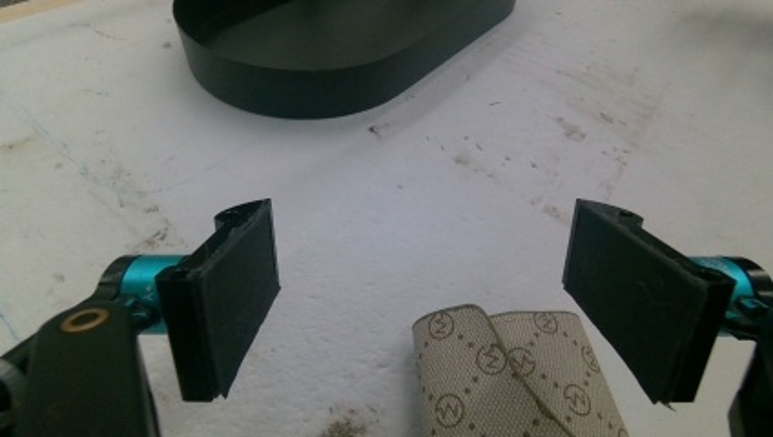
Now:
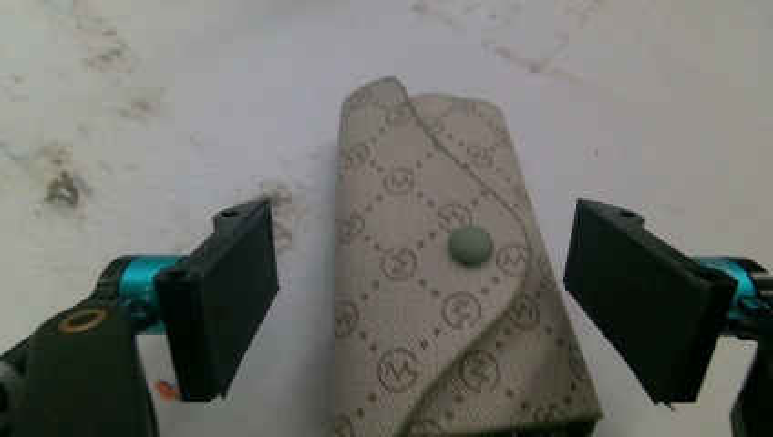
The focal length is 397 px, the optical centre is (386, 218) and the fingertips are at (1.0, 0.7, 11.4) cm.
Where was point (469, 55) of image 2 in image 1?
[519, 217]
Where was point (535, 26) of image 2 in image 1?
[576, 176]
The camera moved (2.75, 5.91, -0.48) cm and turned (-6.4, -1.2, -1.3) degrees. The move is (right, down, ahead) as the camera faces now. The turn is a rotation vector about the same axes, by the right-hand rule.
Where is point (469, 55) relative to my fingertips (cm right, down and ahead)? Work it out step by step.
Match in image 1: (519, 217)
Lens distortion: small
With the camera's turn undone = (519, 217) rotated by (6.4, 1.2, 1.3) degrees = (530, 175)
Disparity in y = 175 - 55 = 120 px
Pixels from centre = 175 - 218 = -43 px
Depth = (focal length · move down - pixels from centre · move ahead) / disparity = (397 · 5.91 - (-43) · (-0.48)) / 120 = (2346.27 - 20.64) / 120 = 2325.63 / 120 = 19.4 cm
Right of the camera = (x - centre x) · depth / focal length = (469 - 386) · 19.4 / 397 = 4.1 cm
Down from the camera = (y - centre y) · depth / focal length = (55 - 218) · 19.4 / 397 = -8.0 cm
From the fingertips = (right, down, depth) - fingertips = (4.1, -8.0, 19.4) - (1.0, 0.7, 11.4) = (3.1, -8.7, 8.0) cm
Would the fingertips close on that exact spot? no
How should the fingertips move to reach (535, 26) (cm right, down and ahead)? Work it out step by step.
Match in image 1: (576, 176)
Lens distortion: small
With the camera's turn undone = (576, 176) rotated by (6.4, 1.2, 1.3) degrees = (591, 134)
Disparity in y = 134 - 26 = 108 px
Pixels from centre = 134 - 218 = -84 px
Depth = (focal length · move down - pixels from centre · move ahead) / disparity = (397 · 5.91 - (-84) · (-0.48)) / 108 = (2346.27 - 40.32) / 108 = 2305.95 / 108 = 21.4 cm
Right of the camera ≈ 8.1 cm
Down from the camera ≈ -10.5 cm
From the fingertips = (right, down, depth) - fingertips = (8.1, -10.5, 21.4) - (1.0, 0.7, 11.4) = (7.1, -11.2, 10.0) cm
Would the fingertips close on that exact spot? no
